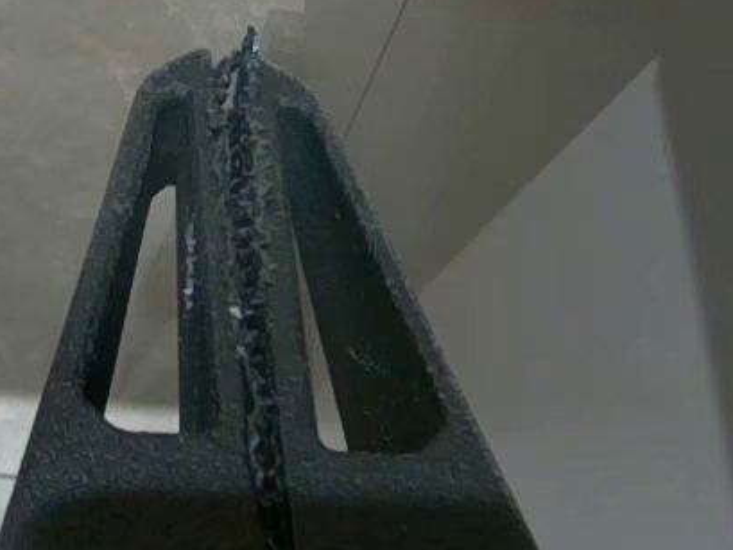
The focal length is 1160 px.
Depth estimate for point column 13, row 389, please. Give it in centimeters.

~104.7 centimeters

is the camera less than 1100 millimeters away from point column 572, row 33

yes

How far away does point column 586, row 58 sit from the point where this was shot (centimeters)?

~51.3 centimeters

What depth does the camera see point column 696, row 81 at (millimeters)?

~432 millimeters

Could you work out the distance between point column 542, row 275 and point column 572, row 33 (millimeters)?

~112 millimeters

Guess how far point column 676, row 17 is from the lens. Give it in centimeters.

~44.2 centimeters

